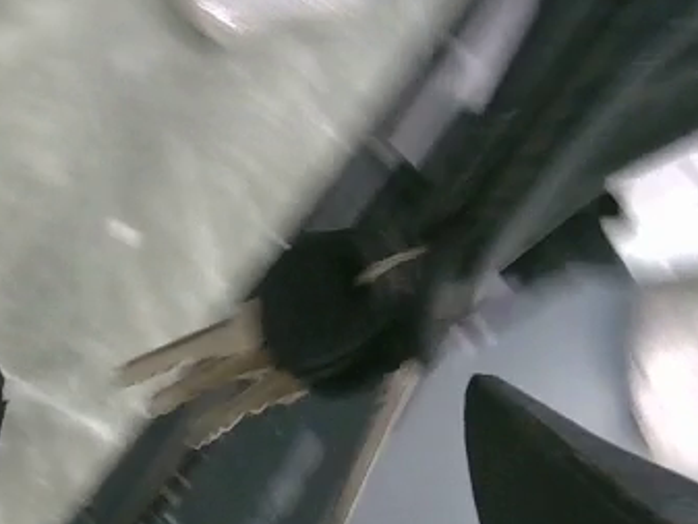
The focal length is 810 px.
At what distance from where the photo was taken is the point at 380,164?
0.541m

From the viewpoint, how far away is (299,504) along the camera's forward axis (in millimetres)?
469

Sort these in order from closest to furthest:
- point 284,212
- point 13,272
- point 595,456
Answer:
point 595,456 → point 13,272 → point 284,212

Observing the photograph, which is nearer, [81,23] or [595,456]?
[595,456]

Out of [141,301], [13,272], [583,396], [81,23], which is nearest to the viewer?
[13,272]

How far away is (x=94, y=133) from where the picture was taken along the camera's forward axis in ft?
1.197

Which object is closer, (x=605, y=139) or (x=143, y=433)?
(x=605, y=139)

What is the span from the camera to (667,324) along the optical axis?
0.877 metres

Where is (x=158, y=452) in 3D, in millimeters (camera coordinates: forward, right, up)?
(396, -95, -95)

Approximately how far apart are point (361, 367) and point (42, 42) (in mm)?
268

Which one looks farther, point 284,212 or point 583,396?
point 583,396

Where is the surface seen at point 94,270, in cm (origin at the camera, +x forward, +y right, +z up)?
(36.5, -11.7, -0.4)

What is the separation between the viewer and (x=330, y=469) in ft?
1.612

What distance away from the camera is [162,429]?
397mm

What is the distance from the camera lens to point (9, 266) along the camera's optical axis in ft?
1.084

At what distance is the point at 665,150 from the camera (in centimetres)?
15.5

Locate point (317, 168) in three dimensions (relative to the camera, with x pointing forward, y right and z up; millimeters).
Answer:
(491, -19, 56)

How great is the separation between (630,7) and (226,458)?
1.164 feet

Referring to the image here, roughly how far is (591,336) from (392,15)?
0.416 meters

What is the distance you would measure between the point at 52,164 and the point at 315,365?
0.248m

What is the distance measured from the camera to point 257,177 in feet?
1.476

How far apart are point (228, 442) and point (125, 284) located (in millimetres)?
109

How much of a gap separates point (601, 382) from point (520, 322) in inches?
7.65
